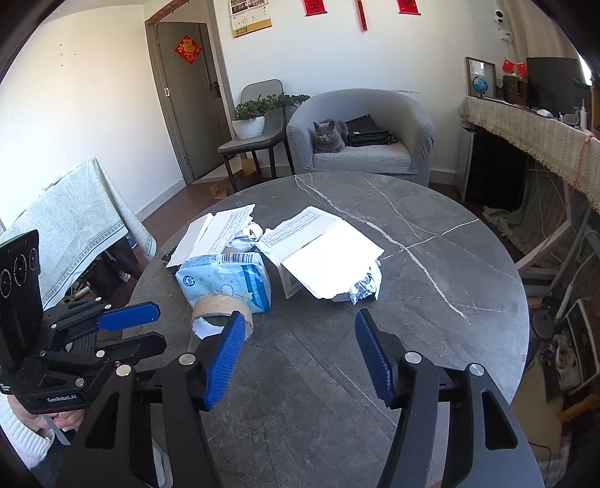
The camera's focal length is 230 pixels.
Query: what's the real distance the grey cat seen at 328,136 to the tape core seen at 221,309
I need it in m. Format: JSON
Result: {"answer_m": 1.002}
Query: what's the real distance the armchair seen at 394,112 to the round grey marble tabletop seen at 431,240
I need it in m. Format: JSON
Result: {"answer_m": 1.189}
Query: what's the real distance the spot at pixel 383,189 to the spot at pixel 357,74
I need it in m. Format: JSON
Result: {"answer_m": 1.375}
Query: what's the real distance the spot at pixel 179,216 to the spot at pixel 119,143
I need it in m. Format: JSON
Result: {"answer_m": 0.945}
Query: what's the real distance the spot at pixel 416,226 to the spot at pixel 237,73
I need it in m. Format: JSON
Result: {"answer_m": 1.864}
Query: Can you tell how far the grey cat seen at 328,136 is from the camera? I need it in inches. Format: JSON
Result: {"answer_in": 37.6}
